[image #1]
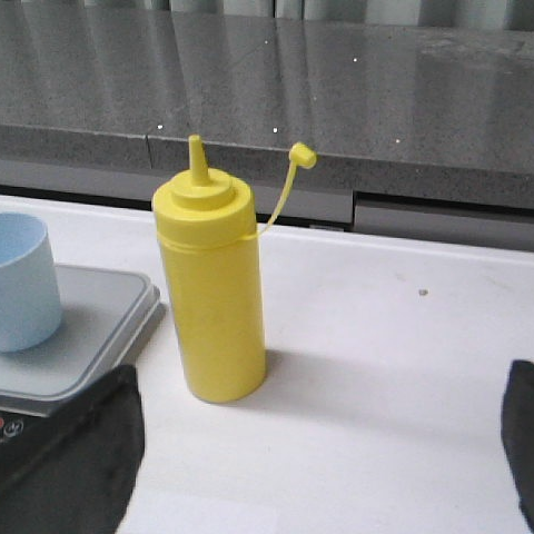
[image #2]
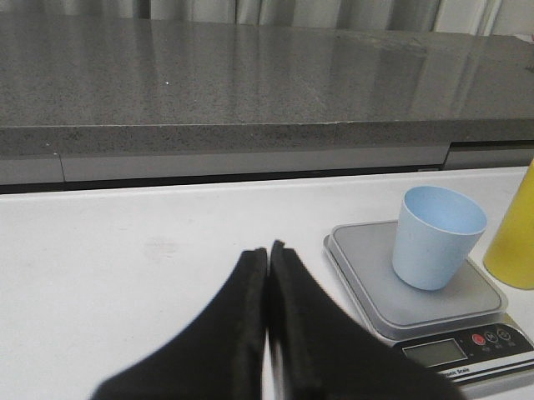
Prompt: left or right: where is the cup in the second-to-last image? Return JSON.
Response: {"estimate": "left"}

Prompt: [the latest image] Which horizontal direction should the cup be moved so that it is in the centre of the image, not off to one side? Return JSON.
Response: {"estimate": "left"}

